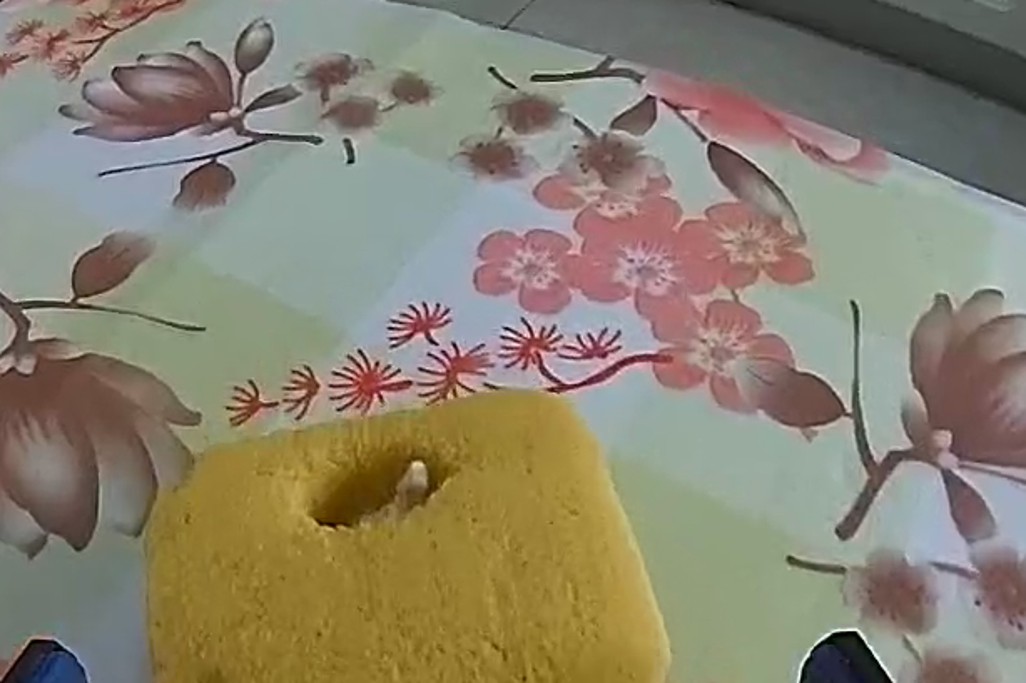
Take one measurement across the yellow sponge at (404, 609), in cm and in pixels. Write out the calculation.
True span ≈ 6.6 cm
Opposite edges: (153, 660), (640, 563)
Span in pixels = √((640 - 153)² + (660 - 563)²) = 497 px
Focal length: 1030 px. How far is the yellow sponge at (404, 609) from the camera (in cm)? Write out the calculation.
Depth = focal length · true span / span in pixels = 1030 · 6.6 / 497 = 13.7 cm
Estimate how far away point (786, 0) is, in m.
1.413
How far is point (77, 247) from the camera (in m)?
0.224
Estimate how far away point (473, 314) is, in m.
0.209
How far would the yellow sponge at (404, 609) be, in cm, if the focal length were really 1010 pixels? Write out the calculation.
Depth = focal length · true span / span in pixels = 1010 · 6.6 / 497 = 13.4 cm
